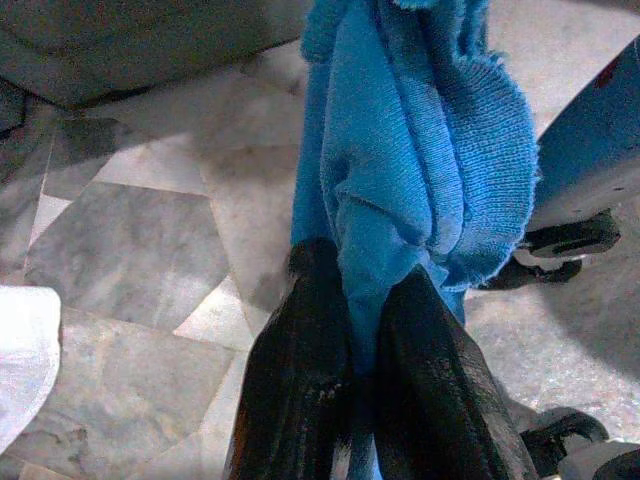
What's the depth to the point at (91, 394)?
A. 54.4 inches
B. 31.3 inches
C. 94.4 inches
B.
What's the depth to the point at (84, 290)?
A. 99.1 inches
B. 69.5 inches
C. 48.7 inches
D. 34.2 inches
D.
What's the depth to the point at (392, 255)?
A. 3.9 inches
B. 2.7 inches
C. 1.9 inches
B.
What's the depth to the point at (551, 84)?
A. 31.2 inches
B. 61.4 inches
A.
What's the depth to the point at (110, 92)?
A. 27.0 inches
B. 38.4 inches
B.
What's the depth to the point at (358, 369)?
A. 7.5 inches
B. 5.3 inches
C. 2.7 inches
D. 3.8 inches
C.
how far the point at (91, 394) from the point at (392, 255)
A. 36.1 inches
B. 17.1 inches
A.
